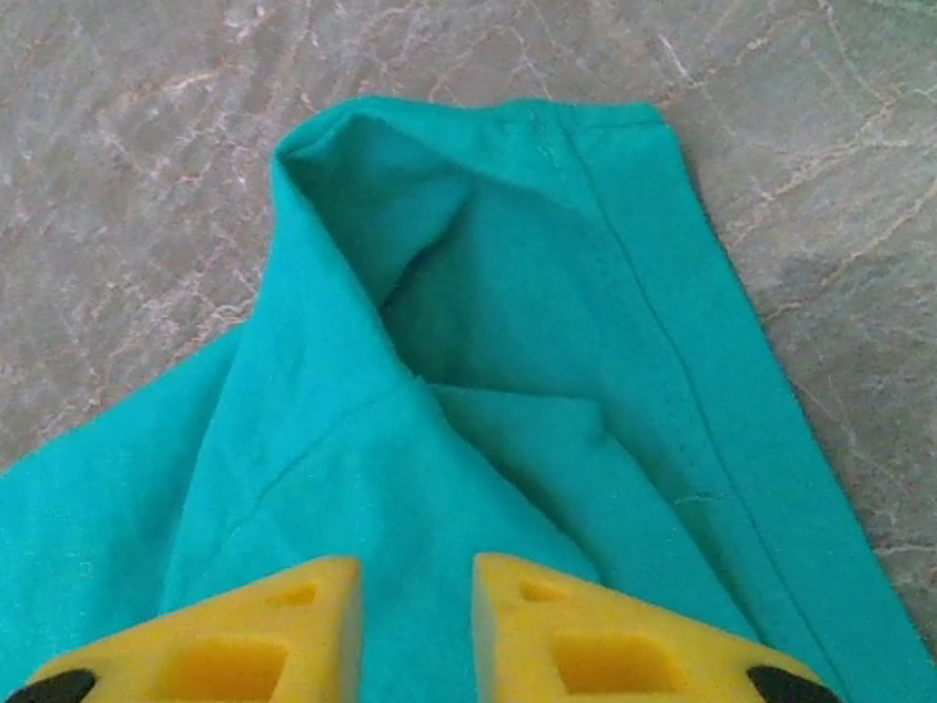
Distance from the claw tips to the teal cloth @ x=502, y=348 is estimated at 7.0 cm.
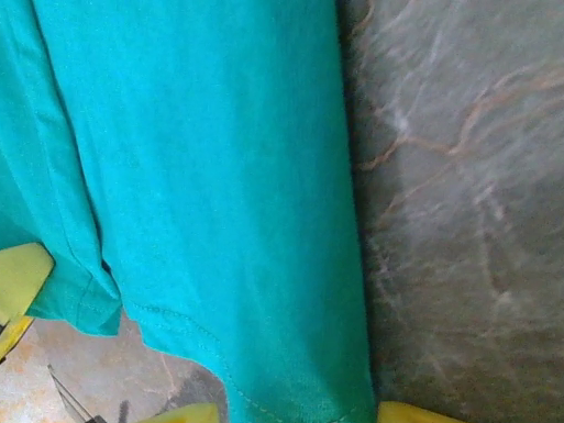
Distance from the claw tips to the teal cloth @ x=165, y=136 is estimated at 7.6 cm.
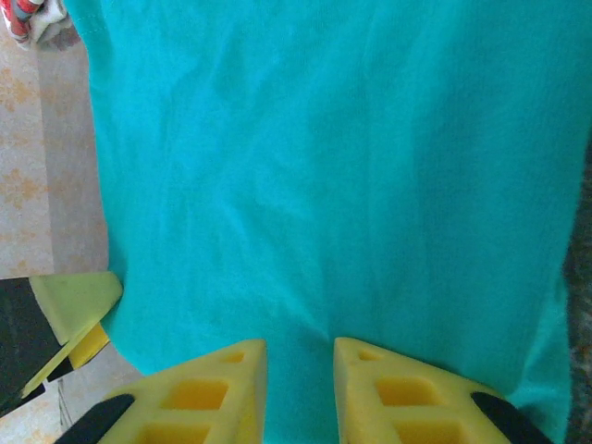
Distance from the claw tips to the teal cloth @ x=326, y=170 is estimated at 4.8 cm.
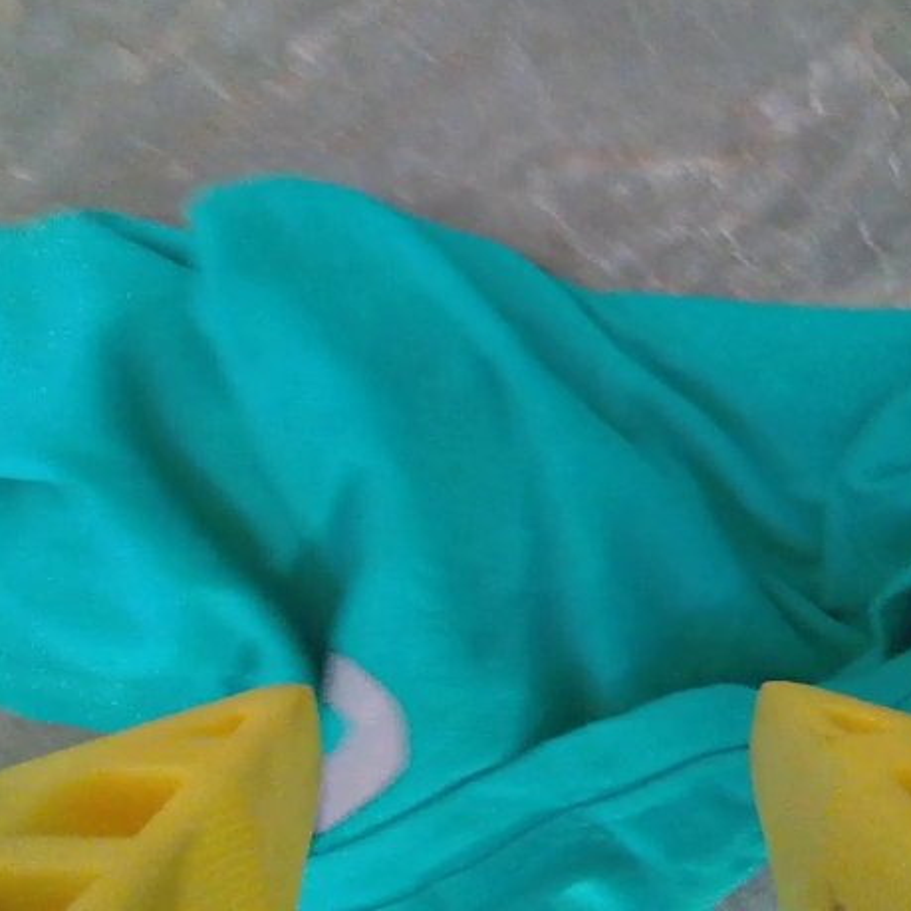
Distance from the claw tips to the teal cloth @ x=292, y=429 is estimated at 8.6 cm.
